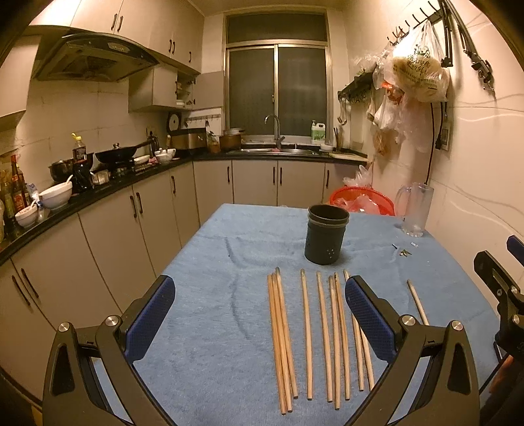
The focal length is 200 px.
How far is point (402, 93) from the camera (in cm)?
58.3
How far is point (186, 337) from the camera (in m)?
0.225
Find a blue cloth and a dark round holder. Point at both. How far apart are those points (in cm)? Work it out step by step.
Blue cloth: pixel (209, 288), depth ≈ 32.0 cm
Dark round holder: pixel (326, 238), depth ≈ 36.1 cm
Difference across the image ≈ 22.6 cm
Depth difference = 36.1 - 32.0 = 4.1 cm
Straight-line distance = √(difference across the image² + depth difference²) = √(22.6² + 4.1²) = 23.0 cm
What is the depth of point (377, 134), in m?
1.020
